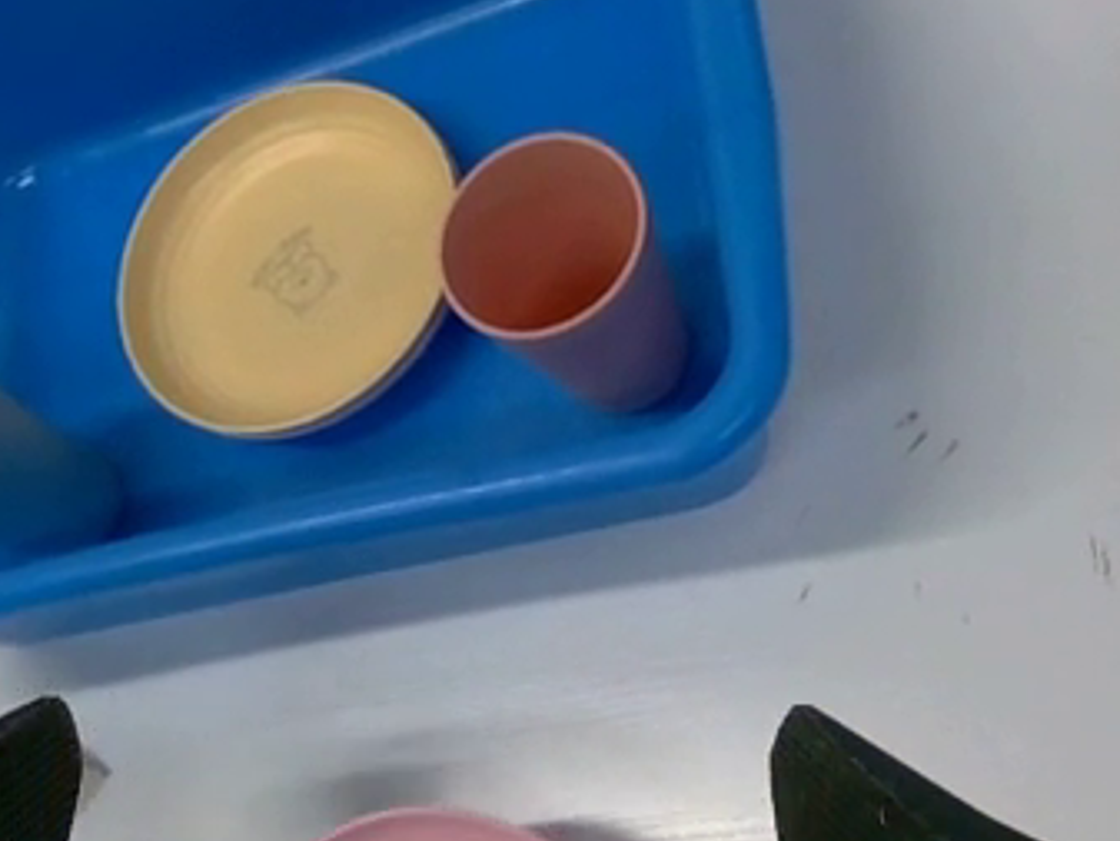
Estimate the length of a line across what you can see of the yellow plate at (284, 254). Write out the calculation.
Real size: about 19.4 cm
Edges: (265, 435), (302, 88)
Size in pixels = sqrt((302 - 265)^2 + (435 - 88)^2) = 349 px
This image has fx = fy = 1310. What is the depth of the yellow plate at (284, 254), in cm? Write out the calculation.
Distance from the camera = focal length * real size / size in pixels = 1310 * 19.4 / 349 = 72.8 cm
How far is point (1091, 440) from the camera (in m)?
0.537
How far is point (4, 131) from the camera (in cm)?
78.4
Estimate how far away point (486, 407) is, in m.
0.650
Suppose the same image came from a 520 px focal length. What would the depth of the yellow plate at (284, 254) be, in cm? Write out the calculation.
Distance from the camera = focal length * real size / size in pixels = 520 * 19.4 / 349 = 28.9 cm
